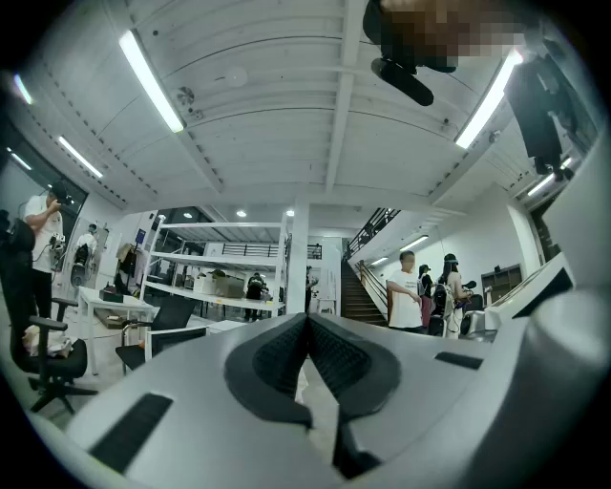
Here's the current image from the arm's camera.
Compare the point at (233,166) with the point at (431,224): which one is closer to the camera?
The point at (233,166).

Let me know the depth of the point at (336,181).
2.17 metres.

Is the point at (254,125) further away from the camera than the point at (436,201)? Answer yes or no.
No.

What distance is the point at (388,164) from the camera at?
1.74 metres.

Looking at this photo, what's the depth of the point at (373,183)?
2.12 metres.

